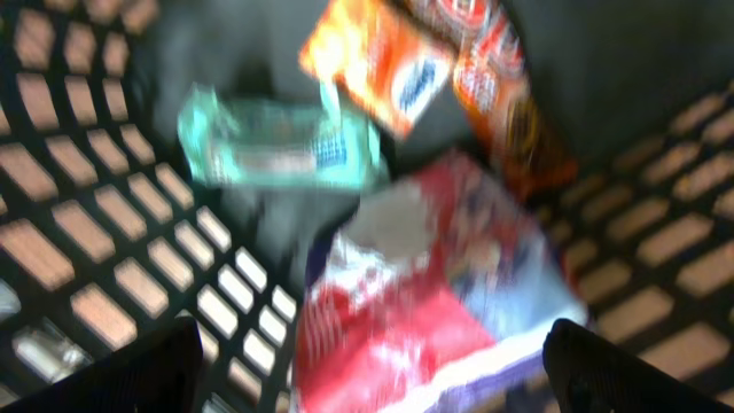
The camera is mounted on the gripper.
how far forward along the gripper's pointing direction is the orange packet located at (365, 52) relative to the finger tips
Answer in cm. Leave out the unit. 15.6
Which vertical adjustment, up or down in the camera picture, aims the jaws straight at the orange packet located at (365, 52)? up
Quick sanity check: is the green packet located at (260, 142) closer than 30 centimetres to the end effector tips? Yes
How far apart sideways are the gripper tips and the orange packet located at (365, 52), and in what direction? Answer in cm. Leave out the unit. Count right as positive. -0.2
